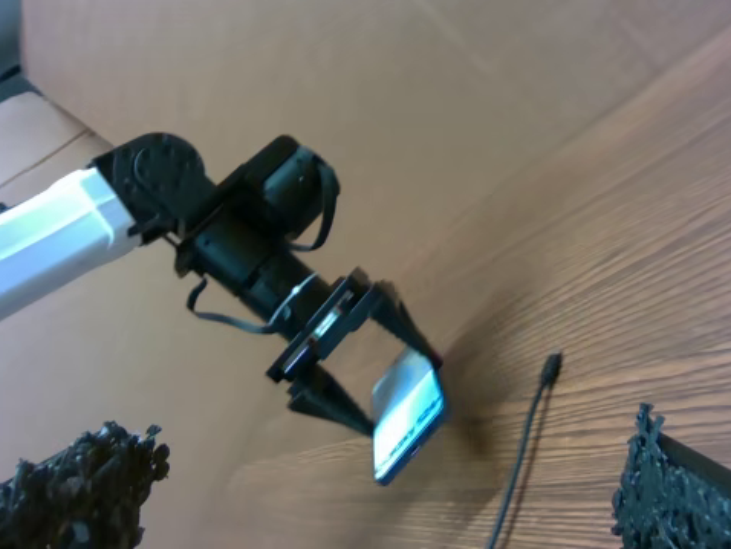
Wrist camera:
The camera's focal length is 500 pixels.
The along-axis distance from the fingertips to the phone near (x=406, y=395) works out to 24.2 centimeters.
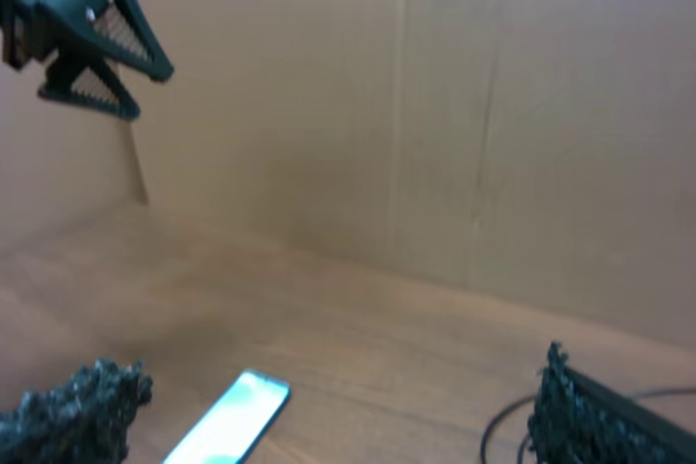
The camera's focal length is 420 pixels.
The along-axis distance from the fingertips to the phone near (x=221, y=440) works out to 24.8 centimeters.
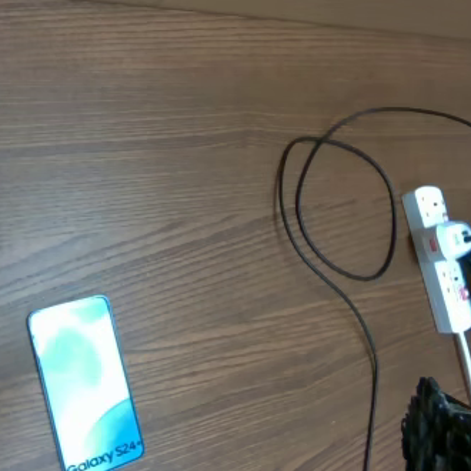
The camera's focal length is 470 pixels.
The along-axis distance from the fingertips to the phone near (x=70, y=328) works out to 28.2 centimeters.
